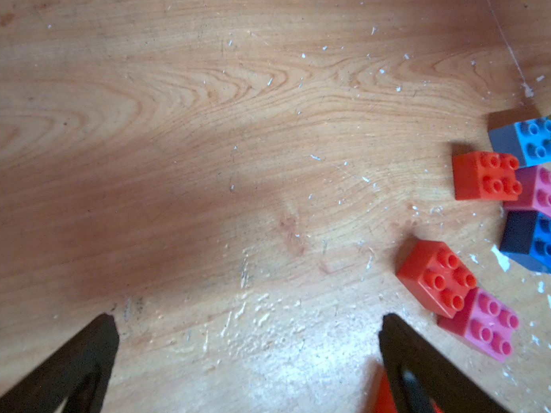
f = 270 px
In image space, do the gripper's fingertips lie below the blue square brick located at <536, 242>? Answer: Yes.
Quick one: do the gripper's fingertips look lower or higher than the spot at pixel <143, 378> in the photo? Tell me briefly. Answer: In the photo, the gripper's fingertips appear higher than the spot at pixel <143, 378>.
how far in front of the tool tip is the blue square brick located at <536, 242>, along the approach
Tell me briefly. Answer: Something like 8.2 centimetres.
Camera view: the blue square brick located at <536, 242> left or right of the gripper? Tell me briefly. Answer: From what I can see, right.
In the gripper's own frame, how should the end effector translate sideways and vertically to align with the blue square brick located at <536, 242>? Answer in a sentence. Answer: You'd move 20.2 centimetres to the right and 3.3 centimetres down.
